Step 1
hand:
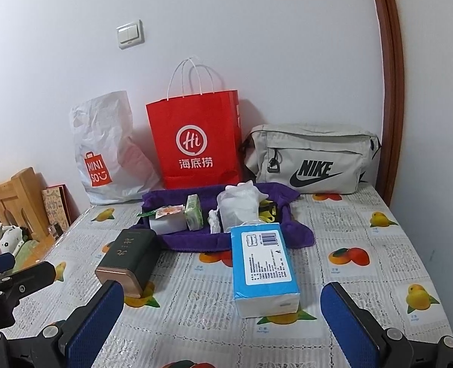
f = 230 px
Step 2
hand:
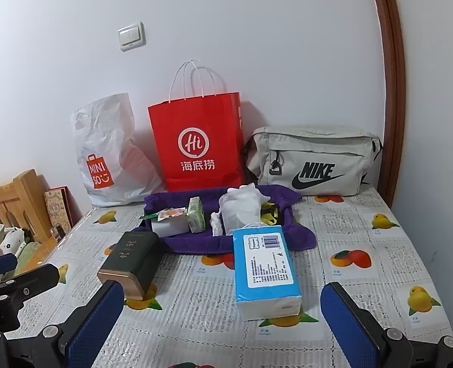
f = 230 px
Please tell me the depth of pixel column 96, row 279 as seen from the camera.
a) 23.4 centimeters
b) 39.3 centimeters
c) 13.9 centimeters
b) 39.3 centimeters
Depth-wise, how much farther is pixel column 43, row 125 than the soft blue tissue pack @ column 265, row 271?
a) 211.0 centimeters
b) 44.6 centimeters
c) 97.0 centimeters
b) 44.6 centimeters
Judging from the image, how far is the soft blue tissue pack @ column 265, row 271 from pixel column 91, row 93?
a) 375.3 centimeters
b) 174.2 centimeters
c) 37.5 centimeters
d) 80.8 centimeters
d) 80.8 centimeters
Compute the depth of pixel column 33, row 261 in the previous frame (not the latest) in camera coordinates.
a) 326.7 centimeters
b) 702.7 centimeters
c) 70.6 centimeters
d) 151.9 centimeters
c) 70.6 centimeters
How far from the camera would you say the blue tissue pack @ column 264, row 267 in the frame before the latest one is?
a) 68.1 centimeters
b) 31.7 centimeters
b) 31.7 centimeters
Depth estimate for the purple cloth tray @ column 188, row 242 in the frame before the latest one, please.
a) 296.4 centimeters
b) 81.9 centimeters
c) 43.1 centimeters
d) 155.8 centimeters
c) 43.1 centimeters
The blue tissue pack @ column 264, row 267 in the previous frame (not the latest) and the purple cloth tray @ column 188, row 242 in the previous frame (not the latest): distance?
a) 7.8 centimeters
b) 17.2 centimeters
b) 17.2 centimeters
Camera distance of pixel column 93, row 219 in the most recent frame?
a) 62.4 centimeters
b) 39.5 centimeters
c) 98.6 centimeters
a) 62.4 centimeters
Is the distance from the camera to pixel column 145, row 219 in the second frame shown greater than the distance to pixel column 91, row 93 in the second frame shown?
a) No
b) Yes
a) No
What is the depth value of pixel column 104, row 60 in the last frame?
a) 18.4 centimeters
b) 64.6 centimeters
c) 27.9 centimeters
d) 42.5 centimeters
b) 64.6 centimeters
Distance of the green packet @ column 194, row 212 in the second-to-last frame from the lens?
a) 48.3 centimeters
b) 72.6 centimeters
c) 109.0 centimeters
a) 48.3 centimeters
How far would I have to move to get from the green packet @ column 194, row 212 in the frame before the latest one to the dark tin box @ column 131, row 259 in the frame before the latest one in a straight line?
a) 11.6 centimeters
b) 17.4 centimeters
b) 17.4 centimeters
